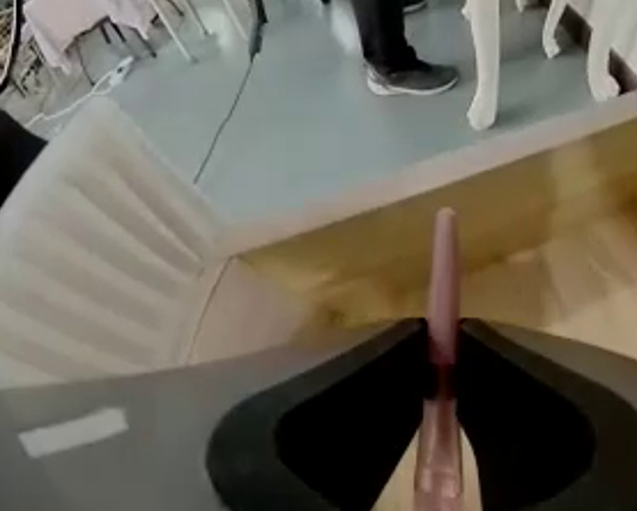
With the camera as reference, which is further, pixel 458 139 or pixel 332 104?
pixel 332 104

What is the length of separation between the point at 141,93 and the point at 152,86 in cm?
7.6

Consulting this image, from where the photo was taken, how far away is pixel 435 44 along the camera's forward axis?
1059 mm

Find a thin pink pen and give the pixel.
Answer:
(440, 272)

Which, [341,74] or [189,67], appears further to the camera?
[189,67]

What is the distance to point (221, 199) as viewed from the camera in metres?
1.147

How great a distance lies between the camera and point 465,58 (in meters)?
0.977

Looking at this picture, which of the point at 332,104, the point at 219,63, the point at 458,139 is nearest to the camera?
the point at 458,139

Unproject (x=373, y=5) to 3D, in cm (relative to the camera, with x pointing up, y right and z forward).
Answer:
(68.9, 11.1, 81.2)

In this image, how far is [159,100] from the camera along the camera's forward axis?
1603 millimetres

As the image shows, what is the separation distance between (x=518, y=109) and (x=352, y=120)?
523 mm

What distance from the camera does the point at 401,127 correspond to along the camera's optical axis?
3.180 ft

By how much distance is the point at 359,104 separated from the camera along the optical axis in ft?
3.526

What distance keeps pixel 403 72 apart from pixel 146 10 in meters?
2.037

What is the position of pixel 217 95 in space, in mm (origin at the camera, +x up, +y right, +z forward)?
(641, -459, 1425)

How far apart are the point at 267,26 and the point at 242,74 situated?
364 mm

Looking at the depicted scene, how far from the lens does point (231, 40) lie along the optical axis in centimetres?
161.0

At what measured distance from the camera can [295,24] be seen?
1.454 m
